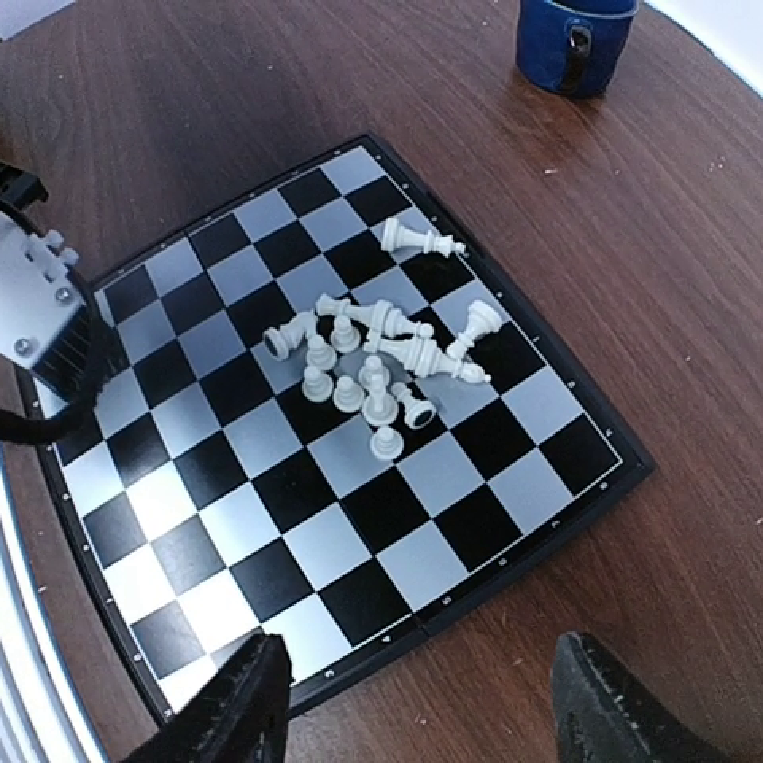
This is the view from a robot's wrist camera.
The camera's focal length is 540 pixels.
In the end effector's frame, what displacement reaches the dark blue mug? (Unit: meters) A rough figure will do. Right 0.10 metres, up 0.17 metres and forward 0.31 metres.
